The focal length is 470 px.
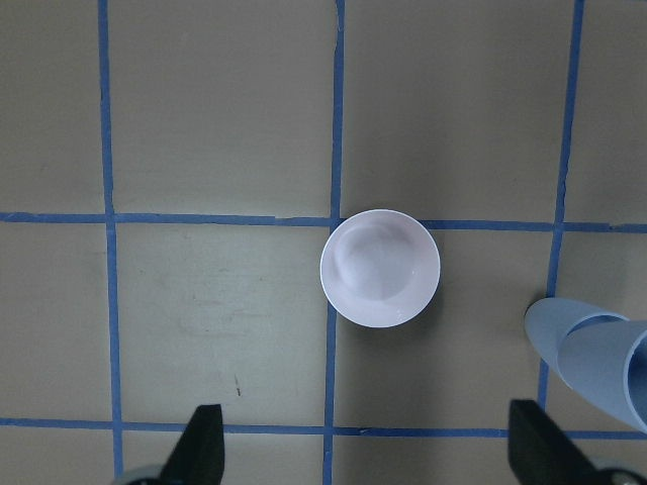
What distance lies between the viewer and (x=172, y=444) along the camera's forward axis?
0.533 metres

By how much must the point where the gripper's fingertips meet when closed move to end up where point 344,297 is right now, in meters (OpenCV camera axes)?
(0.007, -0.001, 0.336)

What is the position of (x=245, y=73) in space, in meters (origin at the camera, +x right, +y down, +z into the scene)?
(-0.083, -0.175, 0.478)

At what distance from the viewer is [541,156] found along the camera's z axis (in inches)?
19.31

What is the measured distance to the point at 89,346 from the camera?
0.517 metres

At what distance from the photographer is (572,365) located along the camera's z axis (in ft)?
1.294

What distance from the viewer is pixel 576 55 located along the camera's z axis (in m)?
0.477

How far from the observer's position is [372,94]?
1.580 feet

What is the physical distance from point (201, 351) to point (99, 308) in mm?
120

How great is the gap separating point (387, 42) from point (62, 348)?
1.569 feet

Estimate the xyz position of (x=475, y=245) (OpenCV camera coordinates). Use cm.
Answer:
(16.0, 0.1, 50.3)

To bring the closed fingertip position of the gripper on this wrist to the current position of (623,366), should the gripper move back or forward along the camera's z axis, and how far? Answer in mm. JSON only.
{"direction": "forward", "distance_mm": 179}

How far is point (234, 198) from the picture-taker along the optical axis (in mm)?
496

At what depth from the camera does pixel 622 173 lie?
1.617ft

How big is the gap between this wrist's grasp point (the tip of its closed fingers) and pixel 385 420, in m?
0.400

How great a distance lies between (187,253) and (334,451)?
0.278 metres

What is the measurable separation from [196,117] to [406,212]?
24.0cm

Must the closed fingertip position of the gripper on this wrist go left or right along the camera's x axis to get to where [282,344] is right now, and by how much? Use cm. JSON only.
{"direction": "left", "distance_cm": 6.1}

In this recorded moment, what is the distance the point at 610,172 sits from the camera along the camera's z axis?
1.617 feet

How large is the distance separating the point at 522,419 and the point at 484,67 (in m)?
0.427

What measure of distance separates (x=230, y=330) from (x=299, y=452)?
161 mm

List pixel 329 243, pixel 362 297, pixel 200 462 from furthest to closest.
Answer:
pixel 362 297 → pixel 329 243 → pixel 200 462

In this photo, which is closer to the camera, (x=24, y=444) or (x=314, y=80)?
(x=314, y=80)

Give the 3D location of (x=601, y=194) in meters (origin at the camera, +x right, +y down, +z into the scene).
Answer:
(0.291, -0.053, 0.496)

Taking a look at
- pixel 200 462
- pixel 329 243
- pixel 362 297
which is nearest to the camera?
pixel 200 462

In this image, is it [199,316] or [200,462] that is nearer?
[200,462]

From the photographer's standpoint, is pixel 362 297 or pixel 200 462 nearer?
pixel 200 462
